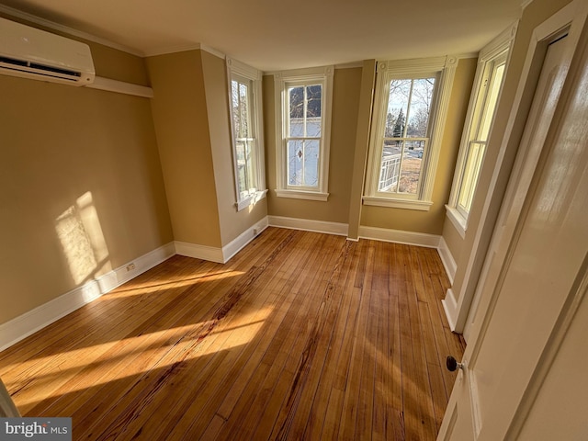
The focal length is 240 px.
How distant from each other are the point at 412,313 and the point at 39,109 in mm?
3393

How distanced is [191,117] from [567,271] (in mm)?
2785

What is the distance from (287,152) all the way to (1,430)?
11.5 feet

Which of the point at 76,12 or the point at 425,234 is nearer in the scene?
the point at 76,12

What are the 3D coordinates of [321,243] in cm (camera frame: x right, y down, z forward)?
(40, 33, 352)

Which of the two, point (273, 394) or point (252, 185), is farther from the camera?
point (252, 185)

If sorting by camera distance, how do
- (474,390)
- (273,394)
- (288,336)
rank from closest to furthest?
(474,390), (273,394), (288,336)

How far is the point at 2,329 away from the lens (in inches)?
67.2

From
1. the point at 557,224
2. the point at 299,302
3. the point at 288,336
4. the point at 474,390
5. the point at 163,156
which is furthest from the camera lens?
the point at 163,156

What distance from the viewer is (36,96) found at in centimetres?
173

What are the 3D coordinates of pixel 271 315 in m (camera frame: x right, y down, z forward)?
(-0.20, 0.84, 2.11)

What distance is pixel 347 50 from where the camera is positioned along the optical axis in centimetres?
251

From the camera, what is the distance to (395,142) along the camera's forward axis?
3.20 m

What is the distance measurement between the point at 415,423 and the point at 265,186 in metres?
3.28

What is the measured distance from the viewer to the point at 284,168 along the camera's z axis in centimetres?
379

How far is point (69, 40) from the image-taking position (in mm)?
1666

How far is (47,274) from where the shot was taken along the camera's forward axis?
1922mm

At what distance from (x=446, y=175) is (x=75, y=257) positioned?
13.4ft

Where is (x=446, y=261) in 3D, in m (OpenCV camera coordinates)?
(1.83, 0.49, 2.85)

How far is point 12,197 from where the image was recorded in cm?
169

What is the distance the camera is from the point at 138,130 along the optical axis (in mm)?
2484

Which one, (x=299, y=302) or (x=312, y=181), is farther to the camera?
(x=312, y=181)

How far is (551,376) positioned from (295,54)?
120 inches
